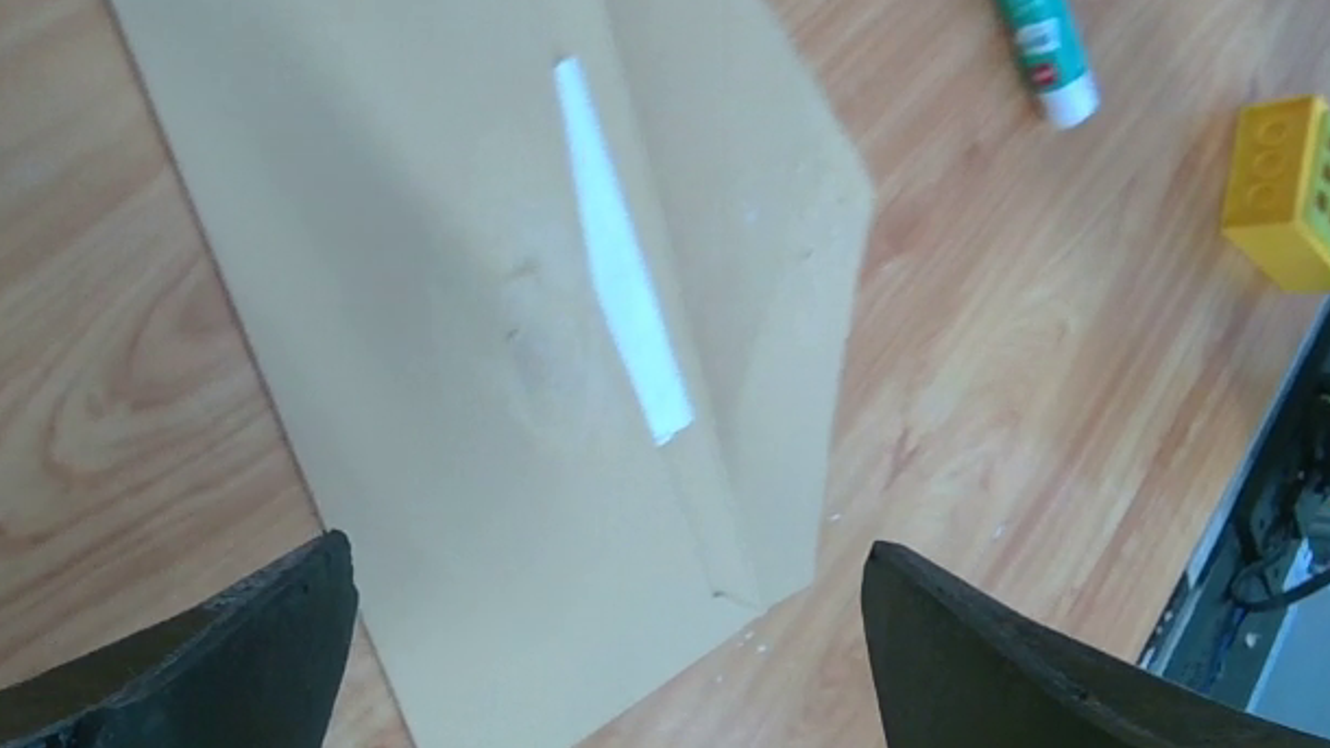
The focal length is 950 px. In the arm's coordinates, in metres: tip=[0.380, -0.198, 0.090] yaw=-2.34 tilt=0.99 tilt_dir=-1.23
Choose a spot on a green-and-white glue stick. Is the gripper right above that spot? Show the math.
Green-and-white glue stick: at (1025, 11)
Going straight down, the gripper lands at: (415, 514)
Gap right in the picture ≈ 0.216 m
Gap up in the picture ≈ 0.163 m
Picture right, in the arm's axes = (cos(yaw), sin(yaw)) = (cos(-2.34), sin(-2.34)) = (-0.696, -0.718)
Picture up, in the arm's axes = (-sin(yaw), cos(yaw)) = (0.718, -0.696)
Move = gap right * picture right + gap up * picture up = 0.216 * (-0.696, -0.718) + 0.163 * (0.718, -0.696) = (-0.033, -0.269) m
Target = tip + move = (0.380, -0.198) + (-0.033, -0.269) = (0.347, -0.467) m
Distance to move = sqrt((-0.033)^2 + (-0.269)^2) = 0.271 m
Lined up (within 0.02 m)? 0.271 >= 0.02, so no
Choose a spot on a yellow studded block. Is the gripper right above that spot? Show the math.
Yellow studded block: at (1302, 175)
Going straight down, the gripper lands at: (415, 514)
Gap right in the picture ≈ 0.421 m
Gap up in the picture ≈ 0.137 m
Picture right, in the arm's axes = (cos(yaw), sin(yaw)) = (cos(-2.34), sin(-2.34)) = (-0.696, -0.718)
Picture up, in the arm's axes = (-sin(yaw), cos(yaw)) = (0.718, -0.696)
Move = gap right * picture right + gap up * picture up = 0.421 * (-0.696, -0.718) + 0.137 * (0.718, -0.696) = (-0.195, -0.398) m
Target = tip + move = (0.380, -0.198) + (-0.195, -0.398) = (0.185, -0.596) m
Distance to move = sqrt((-0.195)^2 + (-0.398)^2) = 0.443 m
Lined up (within 0.02 m)? 0.443 >= 0.02, so no
